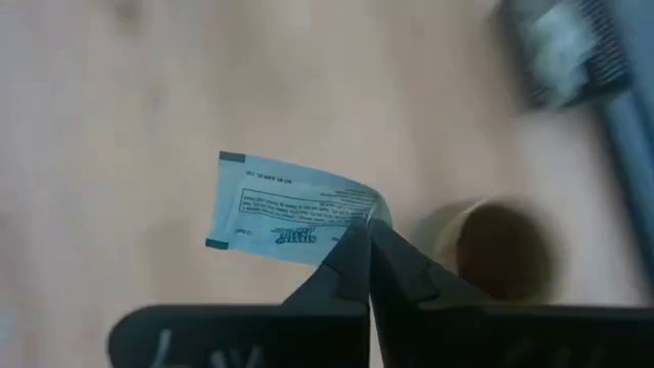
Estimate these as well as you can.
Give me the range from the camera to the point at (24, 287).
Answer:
The estimated depth of the point at (24, 287) from the camera is 0.290 metres.
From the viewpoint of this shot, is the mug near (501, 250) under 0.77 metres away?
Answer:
yes
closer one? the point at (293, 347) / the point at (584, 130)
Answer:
The nearer to the camera, of the point at (293, 347) and the point at (584, 130), is the point at (293, 347).
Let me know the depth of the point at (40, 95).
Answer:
The distance between the lens and the point at (40, 95) is 0.307 metres.
